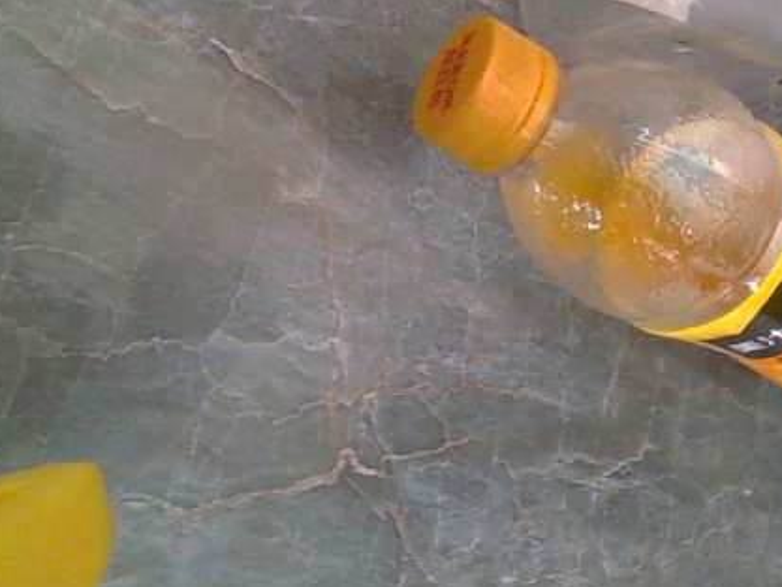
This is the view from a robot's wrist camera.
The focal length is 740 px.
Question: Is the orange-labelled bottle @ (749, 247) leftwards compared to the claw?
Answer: no

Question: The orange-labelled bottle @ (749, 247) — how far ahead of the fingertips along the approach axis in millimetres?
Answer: 80

